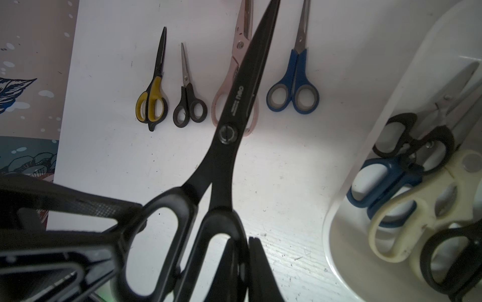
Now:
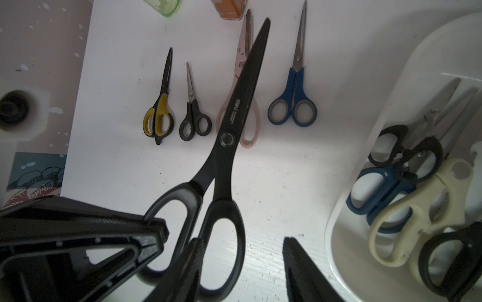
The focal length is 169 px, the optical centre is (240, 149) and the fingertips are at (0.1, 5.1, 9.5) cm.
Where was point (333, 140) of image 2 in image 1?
[335, 129]
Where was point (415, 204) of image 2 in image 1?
[420, 198]
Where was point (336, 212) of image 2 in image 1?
[336, 204]
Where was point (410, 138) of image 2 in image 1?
[419, 127]
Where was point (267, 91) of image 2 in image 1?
[266, 74]
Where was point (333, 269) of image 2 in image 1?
[329, 263]
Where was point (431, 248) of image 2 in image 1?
[435, 244]
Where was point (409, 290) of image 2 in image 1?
[409, 286]
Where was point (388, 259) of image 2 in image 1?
[388, 255]
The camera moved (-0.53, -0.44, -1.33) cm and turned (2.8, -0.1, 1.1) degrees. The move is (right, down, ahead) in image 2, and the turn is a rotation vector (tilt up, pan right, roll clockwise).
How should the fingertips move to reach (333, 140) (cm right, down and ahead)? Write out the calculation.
Match in image 1: (335, 129)
Lens distortion: small
Without the rotation = (335, 129) rotated by (-2.8, 0.1, -1.1) degrees = (335, 136)
Parallax in y = 136 − 140 = -4 px, too small to triangulate
Depth by eye ≈ 21.8 cm
Right of the camera = (x − centre x) × depth / focal length = (333 − 240) × 21.8 / 169 = 12.0 cm
Down from the camera = (y − centre y) × depth / focal length = (140 − 149) × 21.8 / 169 = -1.2 cm
Offset = (right, down, depth) − fingertips = (12.0, -1.2, 21.8) − (0.1, 5.1, 9.5) = (11.9, -6.3, 12.3) cm
Between the fingers? no
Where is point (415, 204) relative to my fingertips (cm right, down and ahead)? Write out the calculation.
Match in image 1: (420, 198)
Lens distortion: small
Without the rotation = (420, 198) rotated by (-2.8, 0.1, -1.1) degrees = (424, 204)
Parallax in x = 424 − 415 = 9 px, too small to triangulate
Depth by eye ≈ 16.8 cm
Right of the camera ≈ 17.5 cm
Down from the camera ≈ 5.1 cm
Offset = (right, down, depth) − fingertips = (17.5, 5.1, 16.8) − (0.1, 5.1, 9.5) = (17.4, 0.0, 7.3) cm
Between the fingers? no
